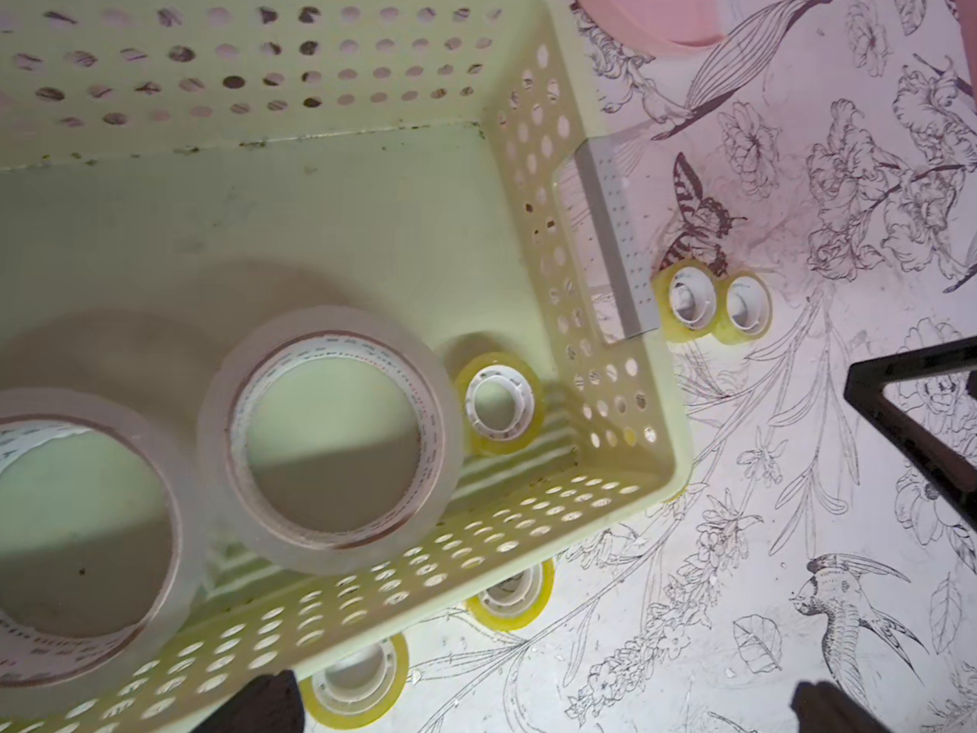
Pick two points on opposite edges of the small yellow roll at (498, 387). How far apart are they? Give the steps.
Real span ≈ 4.9 cm
Edge pixels: (492, 352), (511, 452)
Span in the image = √((511 − 492)² + (452 − 352)²) = 102 px
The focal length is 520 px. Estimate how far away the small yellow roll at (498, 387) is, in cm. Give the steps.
Depth = focal length × real span / span in the image = 520 × 4.9 / 102 = 25.0 cm
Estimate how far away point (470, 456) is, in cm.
27.2
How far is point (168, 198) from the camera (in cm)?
22.9
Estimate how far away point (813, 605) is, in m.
0.362
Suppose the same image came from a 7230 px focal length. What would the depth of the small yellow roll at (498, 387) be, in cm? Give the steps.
Depth = focal length × real span / span in the image = 7230 × 4.9 / 102 = 347.3 cm
